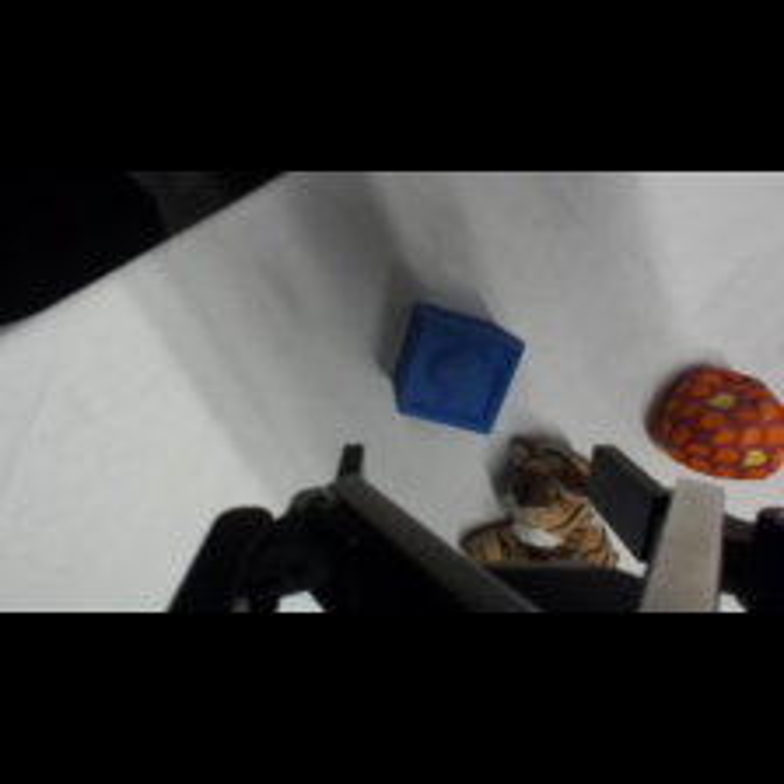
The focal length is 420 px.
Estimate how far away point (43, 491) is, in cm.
29.4
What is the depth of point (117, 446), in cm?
28.7
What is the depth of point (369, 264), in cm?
25.8
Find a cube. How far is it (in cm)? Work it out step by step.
Pixel: (456, 365)
Opposite edges: (441, 421), (471, 316)
Size in the image = √((471 − 441)² + (421 − 316)²) = 109 px
Actual size ≈ 6.0 cm
Distance from the camera = focal length × actual size / size in the image = 420 × 6.0 / 109 = 23.1 cm
